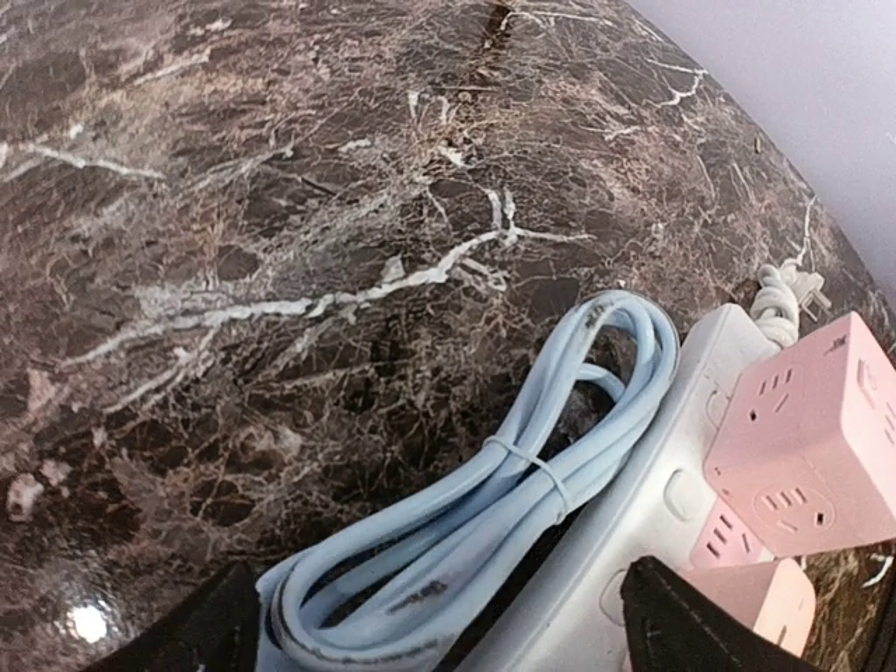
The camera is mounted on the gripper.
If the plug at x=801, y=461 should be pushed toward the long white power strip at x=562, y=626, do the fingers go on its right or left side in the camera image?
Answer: right
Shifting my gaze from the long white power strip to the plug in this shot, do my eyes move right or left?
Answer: right
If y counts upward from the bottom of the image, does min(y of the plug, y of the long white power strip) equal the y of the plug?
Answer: no
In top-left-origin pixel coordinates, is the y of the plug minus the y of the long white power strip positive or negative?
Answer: negative
